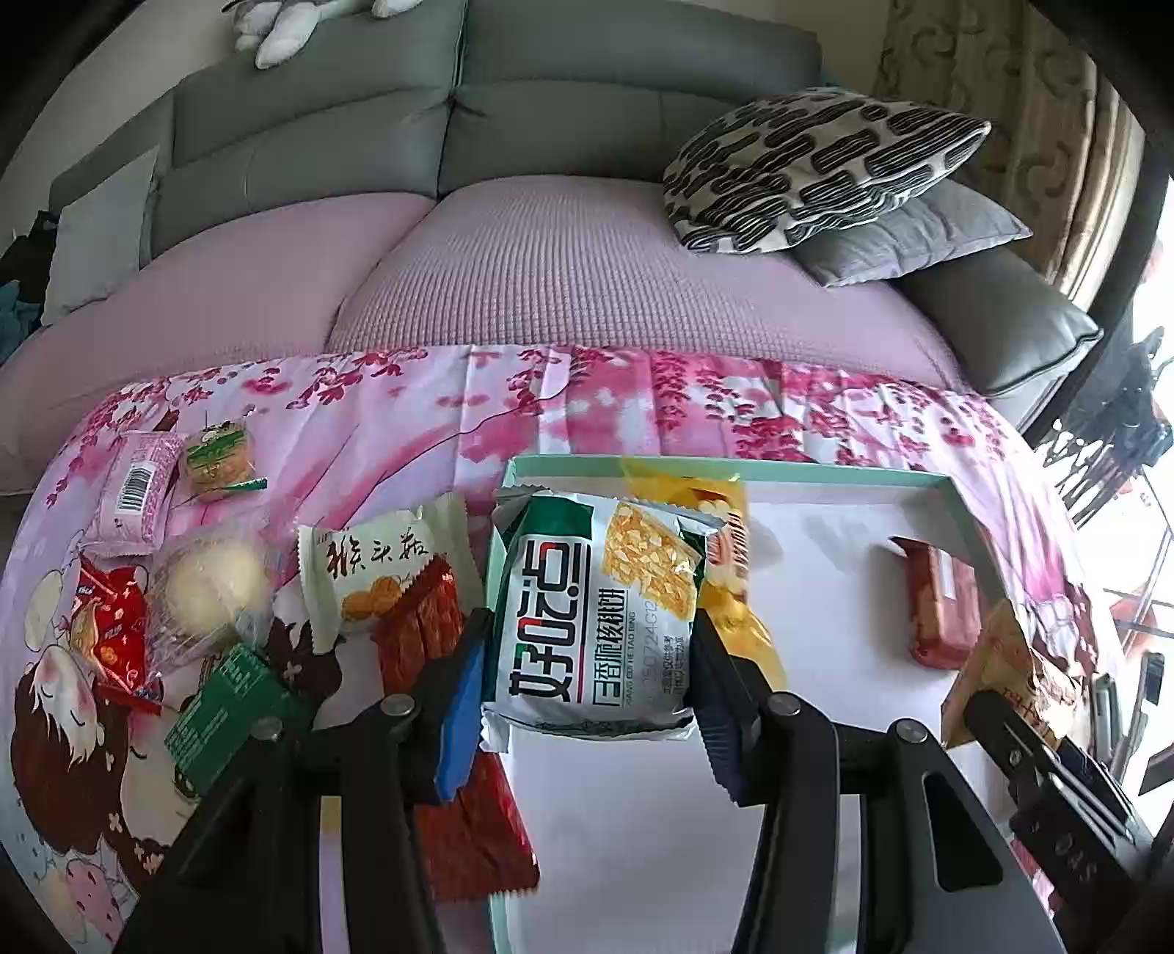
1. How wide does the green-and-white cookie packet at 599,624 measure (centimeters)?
4.6 cm.
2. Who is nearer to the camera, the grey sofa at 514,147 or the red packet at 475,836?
The red packet.
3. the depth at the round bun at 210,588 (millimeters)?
144 mm.
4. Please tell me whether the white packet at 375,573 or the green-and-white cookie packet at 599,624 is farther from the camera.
The white packet.
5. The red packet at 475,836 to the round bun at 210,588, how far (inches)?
5.9 in.
